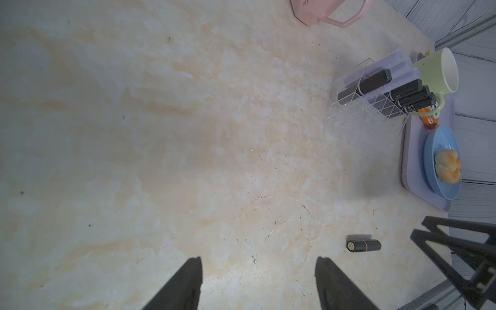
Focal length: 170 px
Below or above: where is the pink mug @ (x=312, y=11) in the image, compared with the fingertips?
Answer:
above
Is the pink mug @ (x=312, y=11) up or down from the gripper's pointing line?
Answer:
up
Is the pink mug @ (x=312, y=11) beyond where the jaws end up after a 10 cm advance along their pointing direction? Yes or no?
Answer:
yes
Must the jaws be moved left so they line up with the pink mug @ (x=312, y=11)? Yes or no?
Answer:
no
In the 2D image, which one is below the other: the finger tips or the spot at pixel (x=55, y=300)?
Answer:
the spot at pixel (x=55, y=300)
